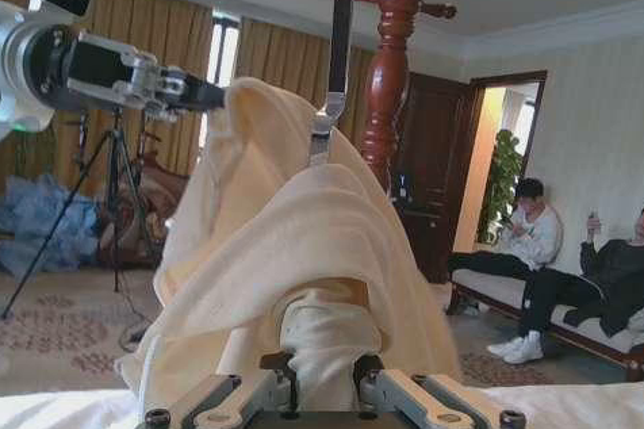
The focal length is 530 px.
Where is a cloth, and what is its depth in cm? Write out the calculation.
Position in the image: (537, 246)
Opposite edges: (521, 259), (550, 205)
Apparent span = sqrt((550 - 521)**2 + (259 - 205)**2) = 61 px
Actual span ~ 47.0 cm
Depth = focal length * actual span / apparent span = 530 * 47.0 / 61 = 408.4 cm
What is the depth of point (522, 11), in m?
4.186
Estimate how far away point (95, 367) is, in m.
2.254
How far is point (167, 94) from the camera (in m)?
0.344
